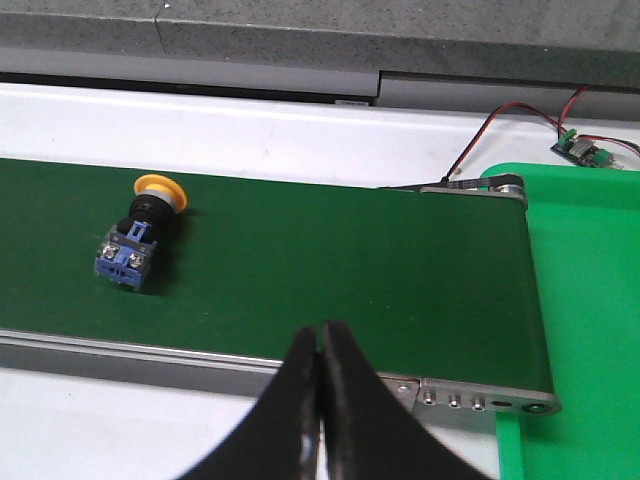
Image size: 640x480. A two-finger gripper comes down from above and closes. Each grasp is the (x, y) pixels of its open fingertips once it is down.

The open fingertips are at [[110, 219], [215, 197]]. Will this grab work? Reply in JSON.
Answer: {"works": true}

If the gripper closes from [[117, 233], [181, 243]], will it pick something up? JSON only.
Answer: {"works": true}

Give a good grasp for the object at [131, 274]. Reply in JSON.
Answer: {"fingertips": [[107, 222], [200, 237]]}

